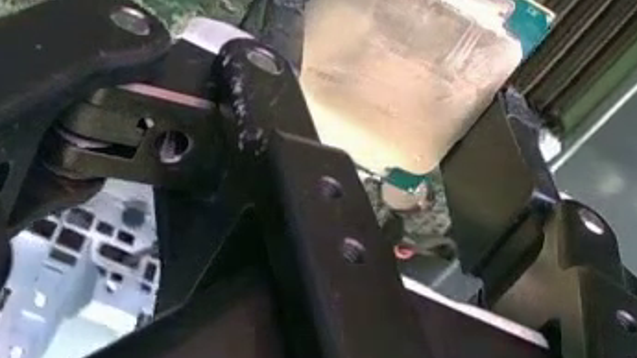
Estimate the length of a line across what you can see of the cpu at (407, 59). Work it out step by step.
Actual size ≈ 4.2 cm
Opposite edges: (308, 0), (486, 106)
Size in the image = sqrt((486 - 308)^2 + (106 - 0)^2) = 207 px
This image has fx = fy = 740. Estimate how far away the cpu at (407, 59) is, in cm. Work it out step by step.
Depth = focal length * actual size / size in the image = 740 * 4.2 / 207 = 15.0 cm
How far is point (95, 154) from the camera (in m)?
0.098
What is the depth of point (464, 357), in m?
0.083
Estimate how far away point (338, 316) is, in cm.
6.9
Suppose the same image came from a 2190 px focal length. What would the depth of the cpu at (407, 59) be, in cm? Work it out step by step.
Depth = focal length * actual size / size in the image = 2190 * 4.2 / 207 = 44.4 cm
